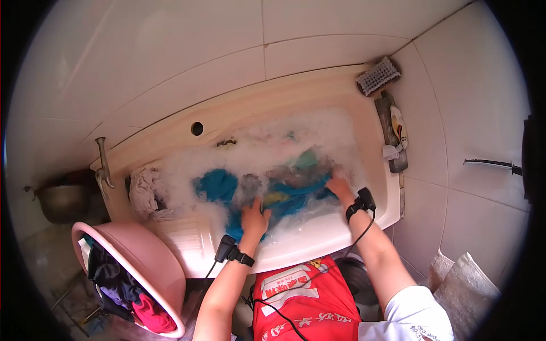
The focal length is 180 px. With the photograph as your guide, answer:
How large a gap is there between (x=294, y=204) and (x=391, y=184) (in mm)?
307

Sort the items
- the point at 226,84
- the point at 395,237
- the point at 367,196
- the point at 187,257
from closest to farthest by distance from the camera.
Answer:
1. the point at 226,84
2. the point at 367,196
3. the point at 187,257
4. the point at 395,237

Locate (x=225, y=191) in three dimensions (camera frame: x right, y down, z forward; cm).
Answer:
(-13.3, 9.4, 50.2)

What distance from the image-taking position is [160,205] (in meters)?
0.481

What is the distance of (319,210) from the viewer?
0.536 metres

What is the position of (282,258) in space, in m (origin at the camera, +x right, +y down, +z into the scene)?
(0.032, 0.275, 0.431)

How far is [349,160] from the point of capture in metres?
0.513

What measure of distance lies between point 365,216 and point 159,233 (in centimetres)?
66.1

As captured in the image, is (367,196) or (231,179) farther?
(231,179)

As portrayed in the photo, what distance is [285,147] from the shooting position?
0.498m

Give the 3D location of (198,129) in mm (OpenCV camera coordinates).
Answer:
(-176, -75, 396)

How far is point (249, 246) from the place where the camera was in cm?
40.1

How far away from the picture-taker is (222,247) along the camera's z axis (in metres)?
0.368

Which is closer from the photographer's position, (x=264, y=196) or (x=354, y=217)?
(x=354, y=217)

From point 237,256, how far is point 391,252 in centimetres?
35.6

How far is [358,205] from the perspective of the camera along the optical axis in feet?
1.347

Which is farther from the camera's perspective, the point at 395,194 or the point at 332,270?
the point at 332,270

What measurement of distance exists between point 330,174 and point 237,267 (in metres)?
0.372

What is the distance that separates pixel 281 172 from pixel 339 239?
0.263 metres

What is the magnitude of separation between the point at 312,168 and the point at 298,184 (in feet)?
0.216

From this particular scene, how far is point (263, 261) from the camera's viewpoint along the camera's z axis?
42.9cm

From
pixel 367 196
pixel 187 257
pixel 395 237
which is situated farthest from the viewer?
pixel 395 237

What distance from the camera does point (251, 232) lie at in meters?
0.430
